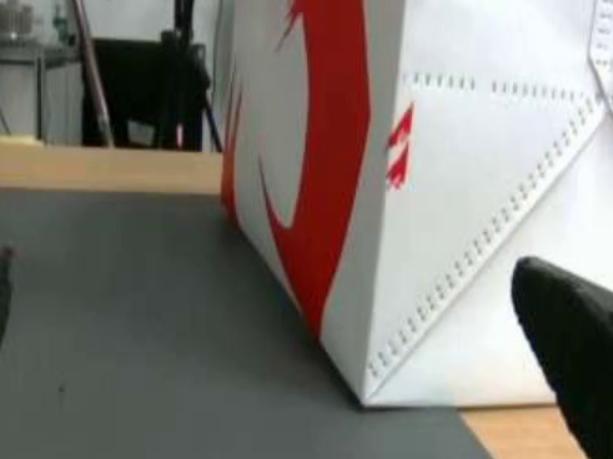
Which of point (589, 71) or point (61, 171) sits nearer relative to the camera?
point (589, 71)

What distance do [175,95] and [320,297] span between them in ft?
6.84

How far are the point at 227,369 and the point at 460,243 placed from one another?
100 millimetres

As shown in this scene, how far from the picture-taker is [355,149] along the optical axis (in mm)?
243

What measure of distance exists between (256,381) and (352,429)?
0.04 metres

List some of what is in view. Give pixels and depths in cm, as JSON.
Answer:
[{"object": "takeout bag", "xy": [506, 43], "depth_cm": 23.4}]

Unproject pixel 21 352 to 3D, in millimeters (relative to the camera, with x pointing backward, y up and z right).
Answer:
(-242, -40, -122)

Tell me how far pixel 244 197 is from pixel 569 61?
0.662 ft

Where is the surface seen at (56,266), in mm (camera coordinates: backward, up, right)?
(-342, -16, -149)

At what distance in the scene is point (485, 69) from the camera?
232 mm

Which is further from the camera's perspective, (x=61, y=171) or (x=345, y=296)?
(x=61, y=171)

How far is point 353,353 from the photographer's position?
241mm

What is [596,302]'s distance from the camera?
0.11 metres

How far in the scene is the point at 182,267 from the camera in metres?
0.36

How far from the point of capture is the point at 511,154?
9.54 inches

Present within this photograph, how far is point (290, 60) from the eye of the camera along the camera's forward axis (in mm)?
299

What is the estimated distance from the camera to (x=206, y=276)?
351 mm

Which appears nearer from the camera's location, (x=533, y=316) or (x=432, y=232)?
(x=533, y=316)
